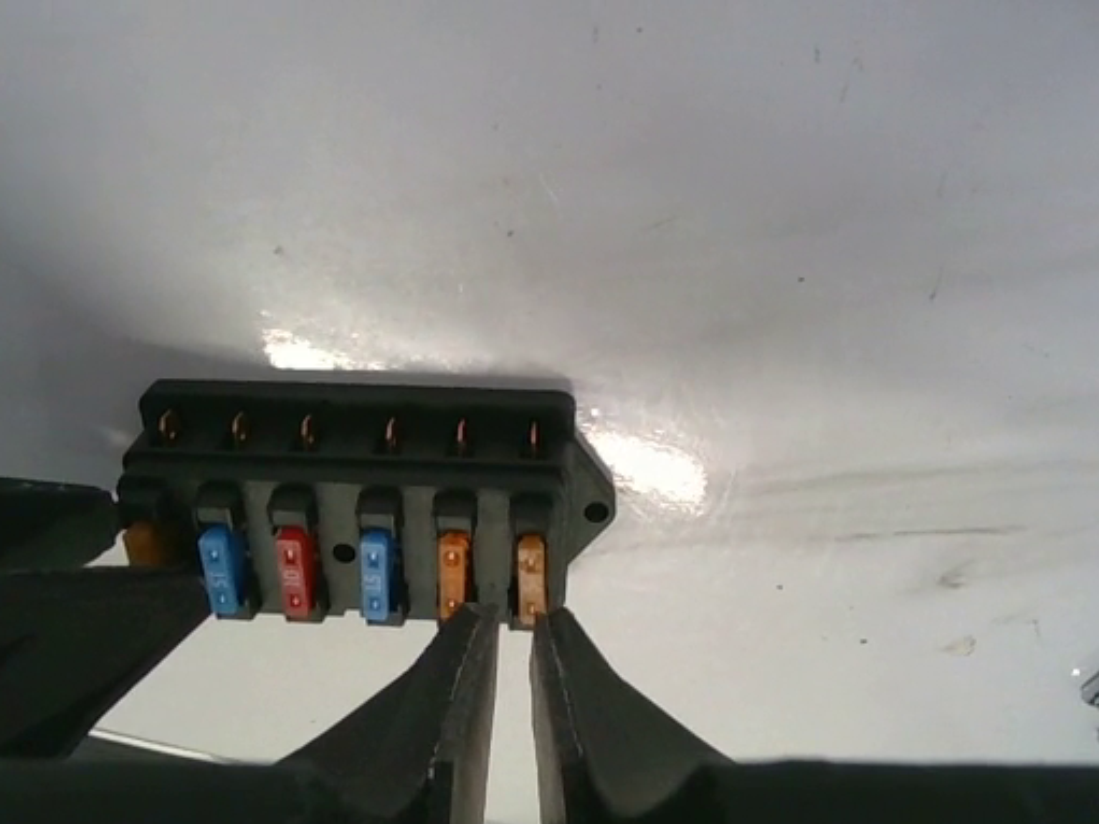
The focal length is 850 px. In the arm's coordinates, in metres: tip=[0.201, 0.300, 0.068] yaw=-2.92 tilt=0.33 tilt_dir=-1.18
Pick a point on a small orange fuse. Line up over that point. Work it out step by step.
Small orange fuse: pixel (452, 547)
Spot straight below the gripper: (509, 538)
Gap right in the image: about -0.011 m
Gap up in the image: about -0.001 m
Image right, in the arm's axes = (cos(yaw), sin(yaw)) = (cos(-2.92), sin(-2.92)) = (-0.976, -0.220)
Image up, in the arm's axes = (-sin(yaw), cos(yaw)) = (0.220, -0.976)
Move = gap right * image right + gap up * image up = -0.011 * (-0.976, -0.220) + (-0.001) * (0.220, -0.976) = (0.011, 0.003) m
Target = tip + move = (0.201, 0.300) + (0.011, 0.003) = (0.212, 0.303) m
Length of the move = sqrt(0.011^2 + 0.003^2) = 0.011 m
Already lined up (within 0.02 m)? 0.011 < 0.02, so yes
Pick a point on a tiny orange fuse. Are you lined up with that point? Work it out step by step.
Tiny orange fuse: pixel (530, 547)
Spot straight below the gripper: (509, 538)
Gap right in the image: about 0.004 m
Gap up in the image: about -0.001 m
Image right, in the arm's axes = (cos(yaw), sin(yaw)) = (cos(-2.92), sin(-2.92)) = (-0.976, -0.220)
Image up, in the arm's axes = (-sin(yaw), cos(yaw)) = (0.220, -0.976)
Move = gap right * image right + gap up * image up = 0.004 * (-0.976, -0.220) + (-0.001) * (0.220, -0.976) = (-0.004, 0.000) m
Target = tip + move = (0.201, 0.300) + (-0.004, 0.000) = (0.197, 0.300) m
Length of the move = sqrt((-0.004)^2 + 0.000^2) = 0.004 m
Lined up (within 0.02 m)? 0.004 < 0.02, so yes
